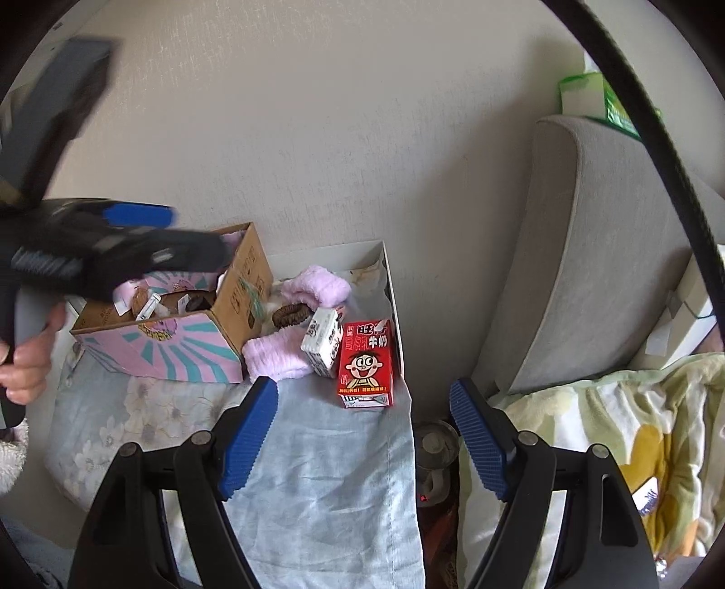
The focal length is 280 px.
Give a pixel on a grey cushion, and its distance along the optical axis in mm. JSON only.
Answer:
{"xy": [598, 254], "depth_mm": 228}

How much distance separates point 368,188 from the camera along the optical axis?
1.088 ft

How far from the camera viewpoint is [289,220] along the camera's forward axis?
0.357 metres

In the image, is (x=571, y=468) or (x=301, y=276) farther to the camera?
(x=301, y=276)

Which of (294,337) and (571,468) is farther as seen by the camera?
(294,337)

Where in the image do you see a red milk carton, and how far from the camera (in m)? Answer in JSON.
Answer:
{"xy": [366, 363], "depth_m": 0.261}

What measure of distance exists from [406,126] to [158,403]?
458 millimetres

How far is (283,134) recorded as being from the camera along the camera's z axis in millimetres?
278

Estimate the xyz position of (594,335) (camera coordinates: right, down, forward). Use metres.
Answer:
(0.347, 0.042, 0.309)

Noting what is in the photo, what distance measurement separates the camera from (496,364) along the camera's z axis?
1.476ft

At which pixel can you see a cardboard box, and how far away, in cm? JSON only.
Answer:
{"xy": [181, 345], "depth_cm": 24.6}

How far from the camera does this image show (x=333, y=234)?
14.88 inches

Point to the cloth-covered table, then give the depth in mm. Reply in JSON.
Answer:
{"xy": [326, 453], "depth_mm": 233}

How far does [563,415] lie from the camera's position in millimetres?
318

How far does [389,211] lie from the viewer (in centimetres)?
35.3

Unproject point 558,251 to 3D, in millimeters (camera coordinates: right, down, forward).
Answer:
(216, -60, 247)

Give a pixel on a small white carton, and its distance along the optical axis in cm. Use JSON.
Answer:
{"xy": [323, 341], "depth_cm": 24.9}

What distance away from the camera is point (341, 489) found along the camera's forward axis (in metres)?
0.208

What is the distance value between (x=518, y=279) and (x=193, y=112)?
488 mm

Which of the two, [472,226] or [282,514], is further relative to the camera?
[472,226]

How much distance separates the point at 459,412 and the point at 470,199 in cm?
31.6

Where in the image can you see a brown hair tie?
(290,314)

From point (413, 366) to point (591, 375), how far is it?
1.220 feet
